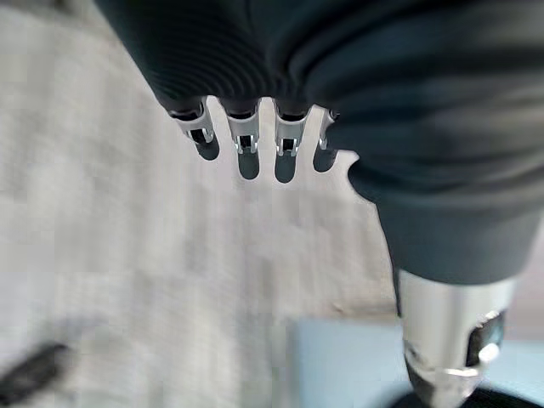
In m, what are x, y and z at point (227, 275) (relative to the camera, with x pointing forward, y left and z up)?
(0.631, 0.121, -0.134)

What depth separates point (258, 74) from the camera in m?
0.068

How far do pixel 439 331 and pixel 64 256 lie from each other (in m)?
0.625

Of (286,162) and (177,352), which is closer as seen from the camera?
(286,162)

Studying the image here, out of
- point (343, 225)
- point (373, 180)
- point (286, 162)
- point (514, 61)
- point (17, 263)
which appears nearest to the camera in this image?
point (514, 61)

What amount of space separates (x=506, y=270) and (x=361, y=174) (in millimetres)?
42

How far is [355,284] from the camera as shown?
82.3 cm

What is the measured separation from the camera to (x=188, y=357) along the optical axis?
547mm

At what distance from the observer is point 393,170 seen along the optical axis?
63mm

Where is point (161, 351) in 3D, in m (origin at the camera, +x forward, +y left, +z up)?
(0.531, 0.233, -0.263)

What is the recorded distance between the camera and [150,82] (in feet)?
0.266

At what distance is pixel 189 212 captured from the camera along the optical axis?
0.631 meters

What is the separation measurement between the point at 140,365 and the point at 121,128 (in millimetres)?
513

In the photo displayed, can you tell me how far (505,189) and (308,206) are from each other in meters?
0.760

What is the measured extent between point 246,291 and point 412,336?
0.584 meters

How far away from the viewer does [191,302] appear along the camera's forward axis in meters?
0.578

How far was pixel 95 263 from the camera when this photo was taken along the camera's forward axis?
525 millimetres

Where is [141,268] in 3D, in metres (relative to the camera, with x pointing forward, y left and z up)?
(0.557, 0.286, -0.102)

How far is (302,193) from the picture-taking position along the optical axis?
0.813m

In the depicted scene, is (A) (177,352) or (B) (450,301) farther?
(A) (177,352)

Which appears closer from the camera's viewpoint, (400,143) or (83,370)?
(400,143)

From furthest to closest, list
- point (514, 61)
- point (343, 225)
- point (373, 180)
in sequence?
point (343, 225) > point (373, 180) > point (514, 61)

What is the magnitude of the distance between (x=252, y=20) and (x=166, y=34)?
0.89 inches
